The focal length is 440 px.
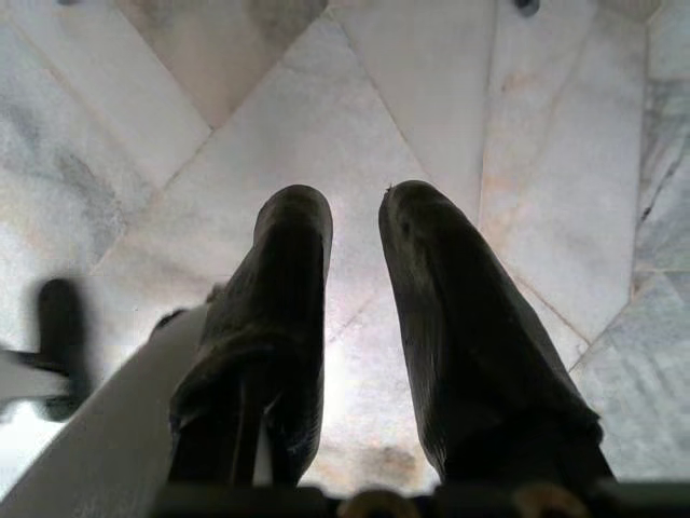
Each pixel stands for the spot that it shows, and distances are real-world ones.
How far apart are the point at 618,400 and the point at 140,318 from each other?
0.760 metres

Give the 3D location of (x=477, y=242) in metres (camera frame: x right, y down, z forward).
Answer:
(0.023, -0.002, 0.074)

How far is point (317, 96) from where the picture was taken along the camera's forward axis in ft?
2.023

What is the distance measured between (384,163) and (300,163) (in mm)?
122

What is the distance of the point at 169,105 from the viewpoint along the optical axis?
23.63 inches

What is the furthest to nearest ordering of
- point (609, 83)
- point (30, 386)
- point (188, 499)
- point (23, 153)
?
point (609, 83) > point (23, 153) > point (30, 386) > point (188, 499)

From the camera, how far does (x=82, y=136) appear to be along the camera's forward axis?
59.3 cm

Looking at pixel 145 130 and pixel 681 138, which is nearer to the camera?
pixel 145 130

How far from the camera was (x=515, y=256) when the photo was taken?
66.4cm

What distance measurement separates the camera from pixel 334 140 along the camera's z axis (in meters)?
0.623

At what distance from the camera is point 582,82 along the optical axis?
2.137ft

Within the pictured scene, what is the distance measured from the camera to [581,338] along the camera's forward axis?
683mm

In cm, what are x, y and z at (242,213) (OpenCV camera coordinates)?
(-14.7, -5.5, 62.0)

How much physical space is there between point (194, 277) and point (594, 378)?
0.646m

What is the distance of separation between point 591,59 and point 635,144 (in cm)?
14.8

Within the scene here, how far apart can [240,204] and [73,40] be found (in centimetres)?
31.1

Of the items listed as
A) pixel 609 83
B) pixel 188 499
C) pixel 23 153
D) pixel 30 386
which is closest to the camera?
pixel 188 499

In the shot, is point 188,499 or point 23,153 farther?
point 23,153

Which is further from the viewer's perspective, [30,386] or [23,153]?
[23,153]

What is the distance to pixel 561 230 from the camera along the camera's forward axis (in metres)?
0.668

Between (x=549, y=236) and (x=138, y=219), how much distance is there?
61.2 cm

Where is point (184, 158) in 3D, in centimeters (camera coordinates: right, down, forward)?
(-22.5, -13.1, 60.7)

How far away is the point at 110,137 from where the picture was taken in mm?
596
